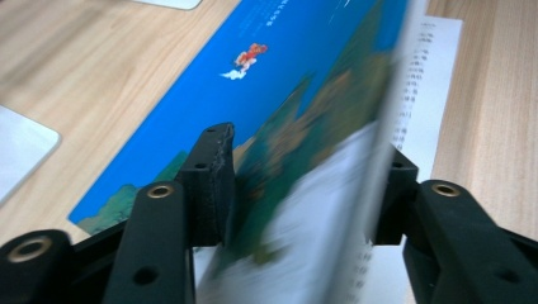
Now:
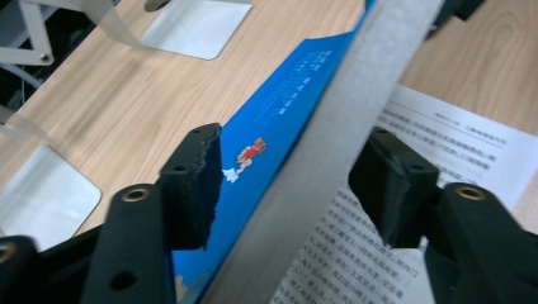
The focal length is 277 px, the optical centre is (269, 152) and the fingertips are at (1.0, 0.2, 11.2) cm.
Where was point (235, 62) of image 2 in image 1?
[216, 13]
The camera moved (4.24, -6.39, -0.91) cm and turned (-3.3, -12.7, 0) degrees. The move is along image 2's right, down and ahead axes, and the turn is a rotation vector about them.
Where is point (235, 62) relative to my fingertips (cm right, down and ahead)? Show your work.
Match in image 1: (216, 13)
Lens distortion: small
With the camera's turn undone = (216, 13) rotated by (3.3, 12.7, 0) degrees = (277, -5)
Shift in y = -5 − 62 = -67 px
Pixels from centre = -5 − 152 = -157 px
Depth = (focal length × move down − pixels from centre × move ahead) ÷ shift = (277 × (-6.39) − (-157) × (-0.91)) ÷ (-67) = (-1770.03 − 142.87) ÷ (-67) = -1912.9 ÷ (-67) = 28.6 cm
Right of the camera = (x − centre x) × depth ÷ focal length = (235 − 269) × 28.6 ÷ 277 = -3.5 cm
Down from the camera = (y − centre y) × depth ÷ focal length = (62 − 152) × 28.6 ÷ 277 = -9.3 cm
From the fingertips = (right, down, depth) − fingertips = (-3.5, -9.3, 28.6) − (1.0, 0.2, 11.2) = (-4.5, -9.5, 17.4) cm
Between the fingers? no
